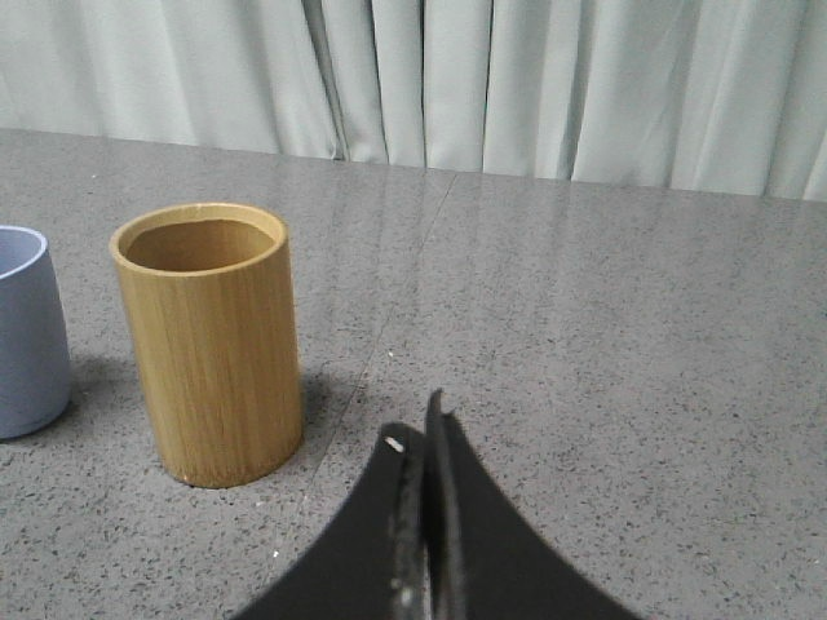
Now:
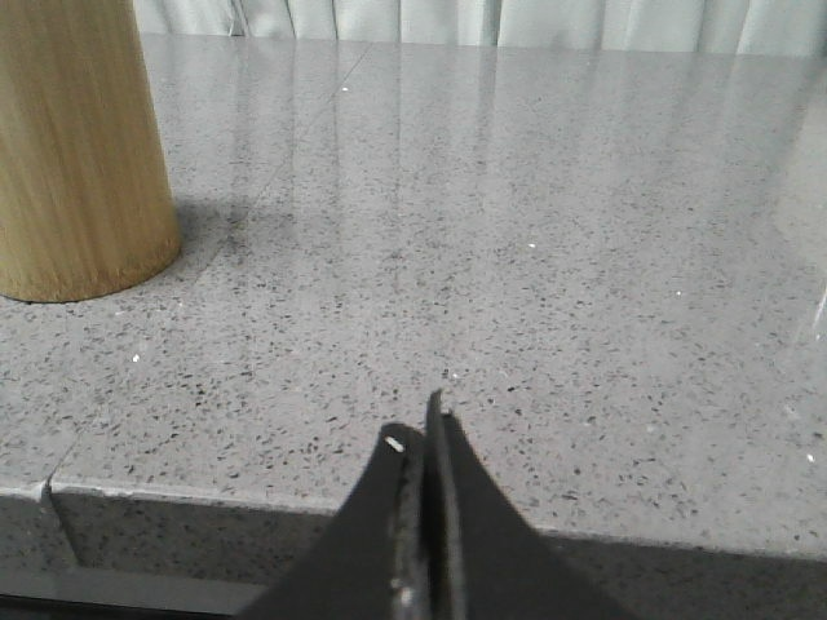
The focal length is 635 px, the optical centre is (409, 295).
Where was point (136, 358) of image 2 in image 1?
[275, 554]
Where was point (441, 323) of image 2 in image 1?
hidden
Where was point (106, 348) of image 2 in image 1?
[253, 541]
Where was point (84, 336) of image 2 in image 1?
[235, 526]
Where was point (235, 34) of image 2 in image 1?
[337, 158]
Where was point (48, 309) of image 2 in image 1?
[206, 494]
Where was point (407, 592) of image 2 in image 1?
on the gripper
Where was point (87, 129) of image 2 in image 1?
[252, 374]
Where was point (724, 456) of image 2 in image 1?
out of view
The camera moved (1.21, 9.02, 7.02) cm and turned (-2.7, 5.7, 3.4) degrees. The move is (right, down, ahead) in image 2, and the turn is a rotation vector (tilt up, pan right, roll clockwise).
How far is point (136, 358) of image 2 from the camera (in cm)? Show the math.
In image 1: (275, 554)
Lens distortion: small
With the camera's turn undone = (275, 554) rotated by (2.7, -5.7, -3.4) degrees = (226, 535)
Shift in y = 535 − 358 = 177 px
Pixels from centre = 535 − 295 = 240 px
Depth = (focal length × move down − pixels from centre × move ahead) ÷ shift = (635 × 9.02 − 240 × 7.02) ÷ 177 = (5727.7 − 1684.8) ÷ 177 = 4042.9 ÷ 177 = 22.8 cm
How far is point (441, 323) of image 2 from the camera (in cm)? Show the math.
In image 1: hidden, so can't triangulate
Estimated depth ≈ 25.3 cm
